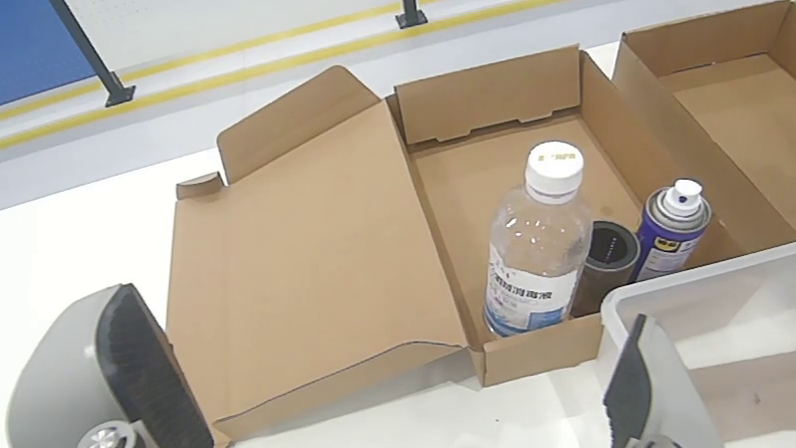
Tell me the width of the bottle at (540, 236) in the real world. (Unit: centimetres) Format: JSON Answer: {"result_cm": 5.8}
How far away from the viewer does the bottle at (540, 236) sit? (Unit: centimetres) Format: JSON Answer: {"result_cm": 28.4}
